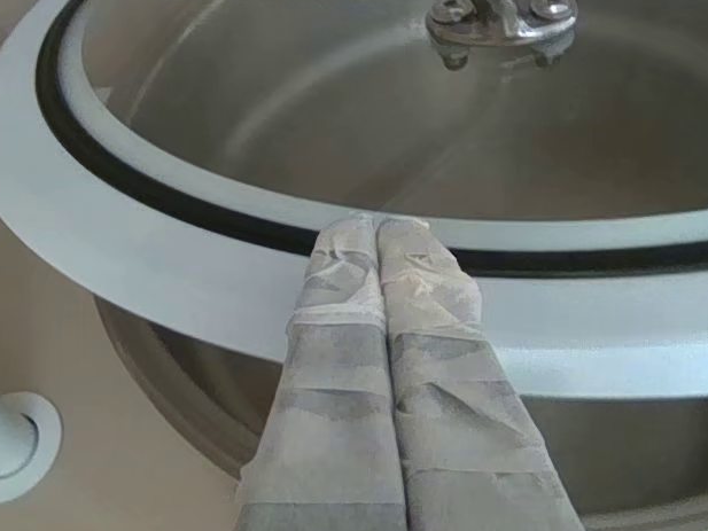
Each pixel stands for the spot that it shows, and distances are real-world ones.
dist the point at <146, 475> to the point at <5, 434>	7.0 cm
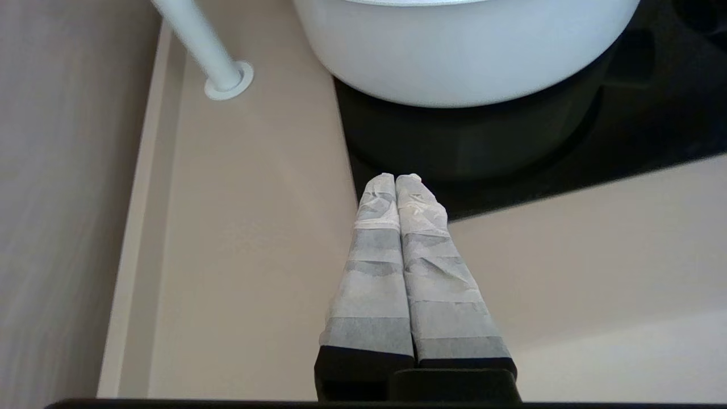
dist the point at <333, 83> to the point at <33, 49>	25.4 cm
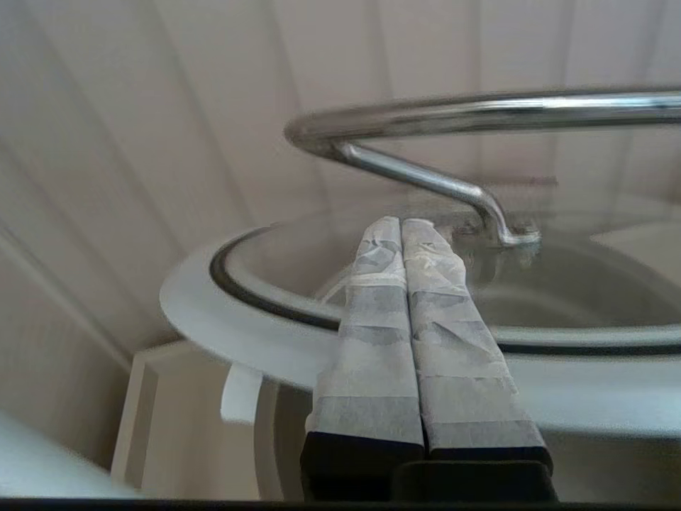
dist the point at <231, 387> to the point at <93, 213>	19.2 cm
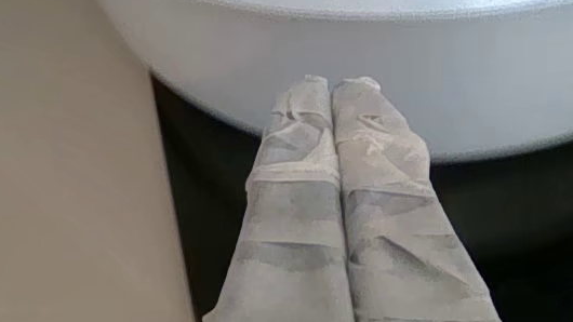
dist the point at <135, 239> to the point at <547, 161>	16.3 cm
